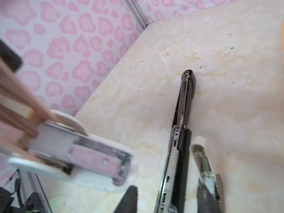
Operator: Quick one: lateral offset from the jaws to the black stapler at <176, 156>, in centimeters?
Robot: Best guess: 2.1 centimeters right.
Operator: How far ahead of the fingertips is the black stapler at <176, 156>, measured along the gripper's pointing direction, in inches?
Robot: Roughly 5.5 inches ahead of the tips.
